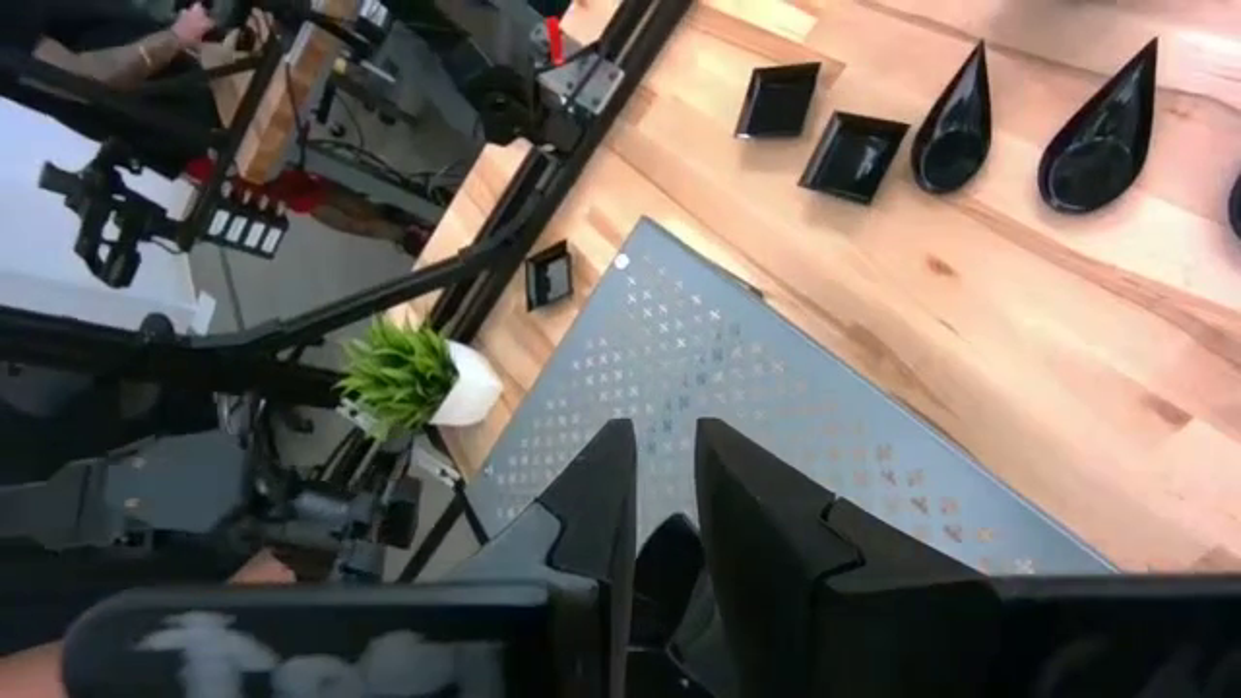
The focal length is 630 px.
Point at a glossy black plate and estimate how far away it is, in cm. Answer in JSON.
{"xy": [1092, 163], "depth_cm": 36.1}
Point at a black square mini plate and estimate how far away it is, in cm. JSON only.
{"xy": [846, 167], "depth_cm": 45.9}
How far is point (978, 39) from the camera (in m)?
0.43
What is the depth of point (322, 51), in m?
1.40
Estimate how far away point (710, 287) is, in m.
0.34
